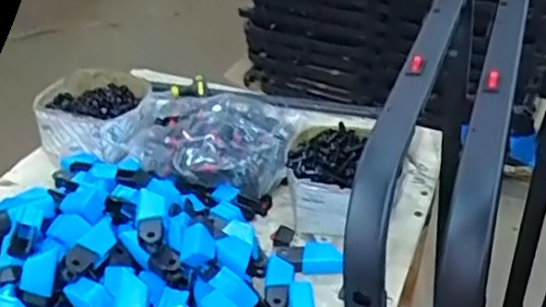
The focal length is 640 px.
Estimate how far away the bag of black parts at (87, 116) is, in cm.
103.4
